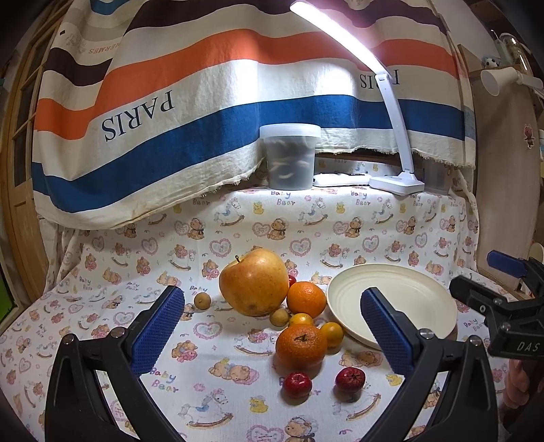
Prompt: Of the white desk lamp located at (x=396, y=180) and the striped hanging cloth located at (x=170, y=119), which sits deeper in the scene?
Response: The white desk lamp.

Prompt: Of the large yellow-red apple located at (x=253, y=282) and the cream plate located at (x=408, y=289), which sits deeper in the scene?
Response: The cream plate.

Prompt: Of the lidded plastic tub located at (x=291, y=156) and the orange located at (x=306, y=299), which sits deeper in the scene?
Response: The lidded plastic tub.

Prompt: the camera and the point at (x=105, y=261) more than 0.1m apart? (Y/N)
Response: Y.

